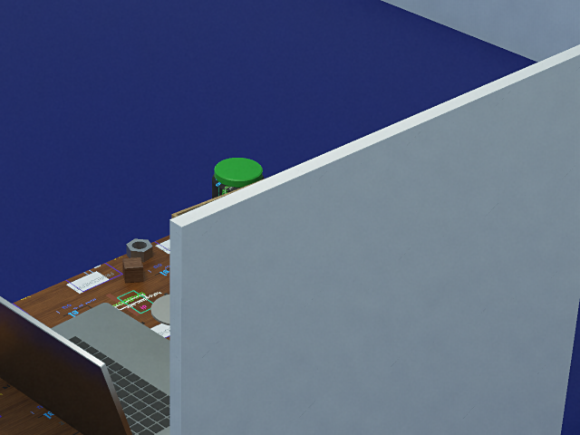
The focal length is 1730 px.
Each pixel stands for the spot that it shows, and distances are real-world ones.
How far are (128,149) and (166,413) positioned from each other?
2420mm

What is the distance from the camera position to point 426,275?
2.267 metres

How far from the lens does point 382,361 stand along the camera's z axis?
2274 mm

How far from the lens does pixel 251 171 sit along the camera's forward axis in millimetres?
2895

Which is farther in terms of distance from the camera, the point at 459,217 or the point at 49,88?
the point at 49,88

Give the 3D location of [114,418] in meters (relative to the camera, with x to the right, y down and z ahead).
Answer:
(-0.234, 0.268, 2.316)

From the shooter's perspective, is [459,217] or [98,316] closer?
[459,217]

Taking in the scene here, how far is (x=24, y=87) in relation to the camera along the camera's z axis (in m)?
5.157

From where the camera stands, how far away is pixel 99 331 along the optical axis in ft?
8.723

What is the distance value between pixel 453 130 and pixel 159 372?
65.4 centimetres

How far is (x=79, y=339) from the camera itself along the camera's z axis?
2.636 meters

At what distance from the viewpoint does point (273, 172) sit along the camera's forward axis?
4.756 metres

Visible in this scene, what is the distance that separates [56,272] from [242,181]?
150.6cm

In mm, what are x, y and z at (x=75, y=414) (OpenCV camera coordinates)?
(-299, 275, 2424)

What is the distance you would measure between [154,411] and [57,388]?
6.13 inches

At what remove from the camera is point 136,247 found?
2.880 m

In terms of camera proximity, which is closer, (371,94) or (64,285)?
(64,285)
